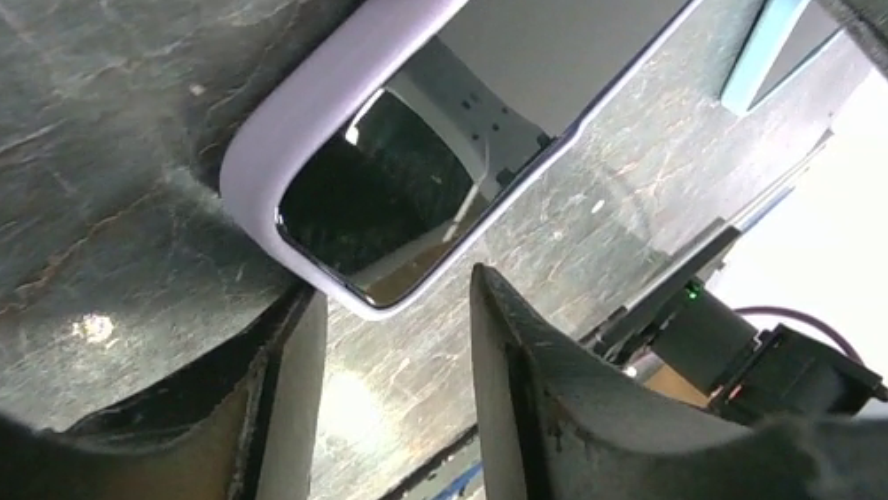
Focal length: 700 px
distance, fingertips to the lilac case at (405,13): 6.7 cm
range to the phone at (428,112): 11.3 cm
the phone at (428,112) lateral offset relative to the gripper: 0.5 cm to the right
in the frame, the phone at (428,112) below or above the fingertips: above
